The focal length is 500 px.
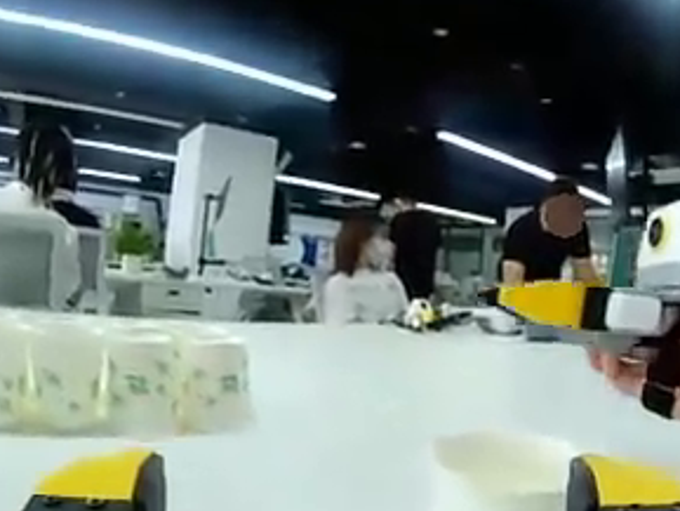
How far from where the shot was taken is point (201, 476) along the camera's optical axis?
328 millimetres

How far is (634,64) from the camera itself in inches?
123.03

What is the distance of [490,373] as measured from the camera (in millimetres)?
797

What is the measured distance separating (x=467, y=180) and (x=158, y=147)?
389.5 centimetres

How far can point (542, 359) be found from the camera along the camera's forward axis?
95.1 cm

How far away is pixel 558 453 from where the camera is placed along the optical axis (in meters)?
0.188

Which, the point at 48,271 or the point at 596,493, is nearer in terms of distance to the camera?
the point at 596,493

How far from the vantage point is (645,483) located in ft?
0.278

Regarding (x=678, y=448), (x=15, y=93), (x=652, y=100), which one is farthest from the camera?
(x=15, y=93)

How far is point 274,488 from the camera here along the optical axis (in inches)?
12.83

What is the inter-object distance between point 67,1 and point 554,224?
371.8 centimetres

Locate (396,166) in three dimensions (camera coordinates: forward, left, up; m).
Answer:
(5.601, -0.638, 1.017)

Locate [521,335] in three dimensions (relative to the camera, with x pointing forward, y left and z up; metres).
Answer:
(1.321, -0.504, -0.228)

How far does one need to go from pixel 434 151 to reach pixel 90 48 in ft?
12.608

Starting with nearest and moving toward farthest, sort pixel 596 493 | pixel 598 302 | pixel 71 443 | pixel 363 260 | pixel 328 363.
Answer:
pixel 596 493, pixel 598 302, pixel 71 443, pixel 328 363, pixel 363 260

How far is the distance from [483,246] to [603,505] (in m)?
5.471

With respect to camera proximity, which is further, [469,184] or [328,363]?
[469,184]

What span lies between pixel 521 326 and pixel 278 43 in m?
3.210

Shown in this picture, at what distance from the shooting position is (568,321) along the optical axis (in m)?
0.259

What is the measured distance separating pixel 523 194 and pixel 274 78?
3094 mm

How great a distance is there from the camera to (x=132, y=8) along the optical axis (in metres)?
3.248

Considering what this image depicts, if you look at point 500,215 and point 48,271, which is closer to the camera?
point 48,271

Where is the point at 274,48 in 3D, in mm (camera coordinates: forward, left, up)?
(3806, 558, 1679)
